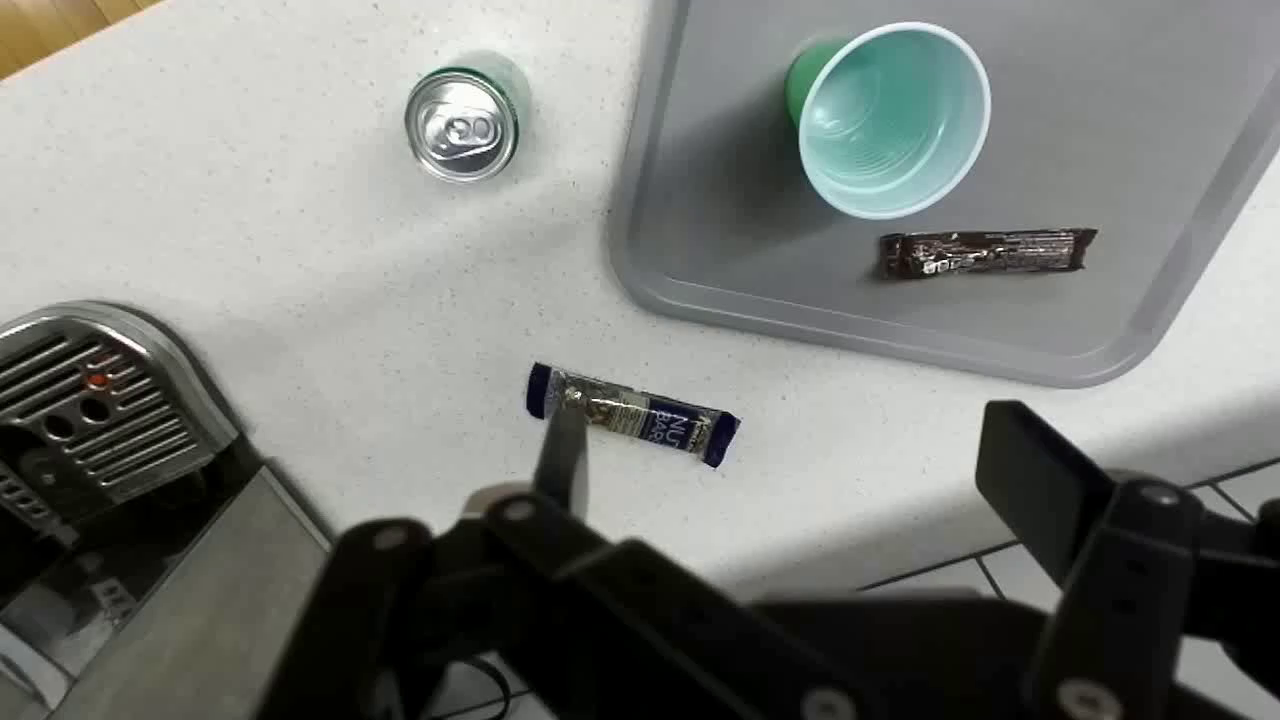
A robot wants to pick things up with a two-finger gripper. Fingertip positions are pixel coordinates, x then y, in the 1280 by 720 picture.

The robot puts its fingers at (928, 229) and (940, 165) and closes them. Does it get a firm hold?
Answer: No

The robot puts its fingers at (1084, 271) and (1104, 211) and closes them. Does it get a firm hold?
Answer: No

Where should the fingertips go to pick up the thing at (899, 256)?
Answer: [[978, 276], [990, 212]]

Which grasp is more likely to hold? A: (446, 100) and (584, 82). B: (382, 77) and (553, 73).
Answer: B

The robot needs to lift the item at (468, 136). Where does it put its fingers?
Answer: [[412, 59], [526, 168]]

